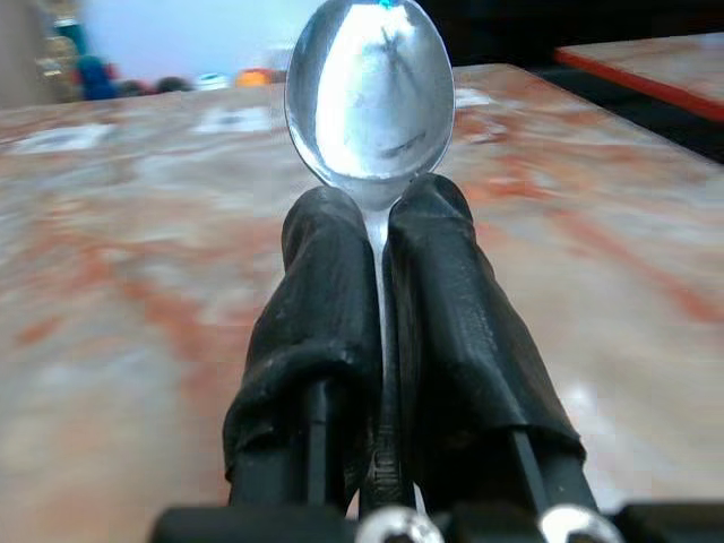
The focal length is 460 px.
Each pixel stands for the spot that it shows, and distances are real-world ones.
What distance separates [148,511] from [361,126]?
15.7 cm

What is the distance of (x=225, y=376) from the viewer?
223 millimetres

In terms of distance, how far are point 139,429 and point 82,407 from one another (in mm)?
36

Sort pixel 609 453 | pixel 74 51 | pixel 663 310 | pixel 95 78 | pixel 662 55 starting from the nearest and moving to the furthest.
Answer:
1. pixel 609 453
2. pixel 663 310
3. pixel 662 55
4. pixel 95 78
5. pixel 74 51

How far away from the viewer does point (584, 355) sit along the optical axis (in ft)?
0.72

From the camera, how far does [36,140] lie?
1.996 ft

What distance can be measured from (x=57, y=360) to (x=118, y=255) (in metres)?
0.11

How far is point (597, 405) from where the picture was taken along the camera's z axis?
196 mm

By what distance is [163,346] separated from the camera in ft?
0.80

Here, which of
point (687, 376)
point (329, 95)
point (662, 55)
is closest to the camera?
point (329, 95)

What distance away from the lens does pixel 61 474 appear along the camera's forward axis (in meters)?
0.18

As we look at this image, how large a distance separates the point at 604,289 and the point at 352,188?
0.706 feet

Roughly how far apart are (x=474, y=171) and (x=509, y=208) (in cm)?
7.9

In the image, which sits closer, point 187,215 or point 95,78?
point 187,215

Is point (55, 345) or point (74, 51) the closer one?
point (55, 345)

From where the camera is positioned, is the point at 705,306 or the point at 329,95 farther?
the point at 705,306

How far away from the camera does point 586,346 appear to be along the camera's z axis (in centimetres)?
22.6

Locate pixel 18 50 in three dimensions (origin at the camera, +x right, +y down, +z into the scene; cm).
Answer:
(-73.4, -47.1, 98.7)

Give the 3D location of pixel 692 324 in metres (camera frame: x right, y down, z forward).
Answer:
(0.177, 0.030, 0.236)

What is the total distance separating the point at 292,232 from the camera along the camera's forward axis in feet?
0.27

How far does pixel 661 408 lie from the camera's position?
19.2 centimetres

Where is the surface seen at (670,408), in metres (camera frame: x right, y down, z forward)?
(0.134, 0.061, 0.192)

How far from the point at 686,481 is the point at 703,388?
0.06 meters
